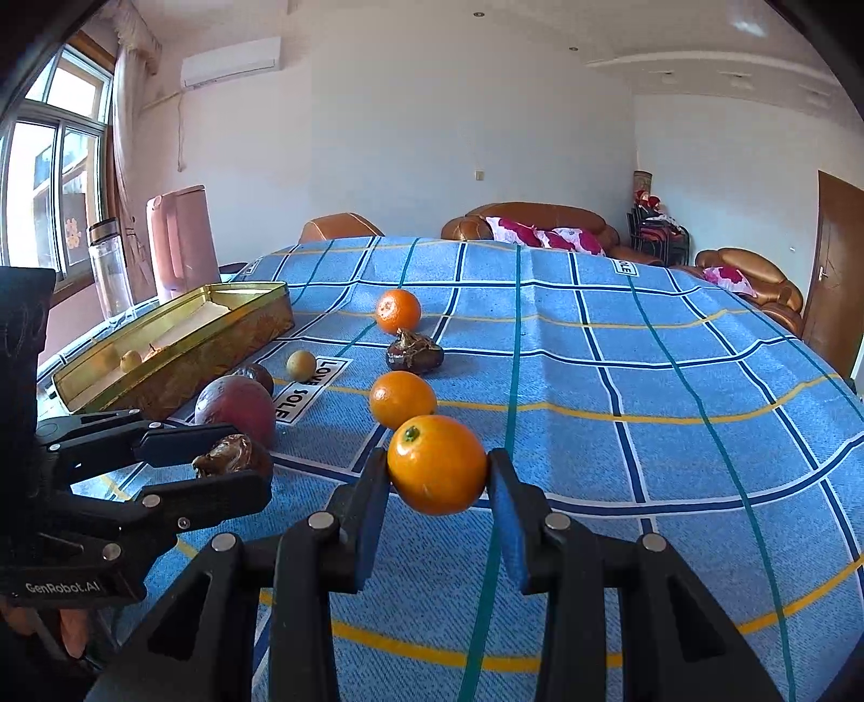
If the camera focused exactly on the orange at (436, 459), would the pink kettle be blurred because it lies in front of the focus or behind the focus?
[a] behind the focus [b] in front of the focus
a
From the camera's view, would pushing the small yellowish-brown fruit at (301, 366) on its right side make it slide toward the orange at (436, 459)?
[a] yes [b] no
b
If the pink kettle must end up exactly halfway across the photo, which way does it travel, left or right?
[a] left [b] right
b
Compared with the pink kettle, does the small yellowish-brown fruit at (301, 366) need the focus ring turned more toward minimum focus?
[a] no [b] yes
b
Putting the pink kettle and the tangerine at (397, 310) in a lunchbox without changing their sideways order in the image, on which side does the pink kettle end up: right or left?
[a] right [b] left
b
If the orange at (436, 459) gets picked up only if it is not closer to the camera than the tangerine at (397, 310), does the orange at (436, 459) get picked up?
[a] yes [b] no
b
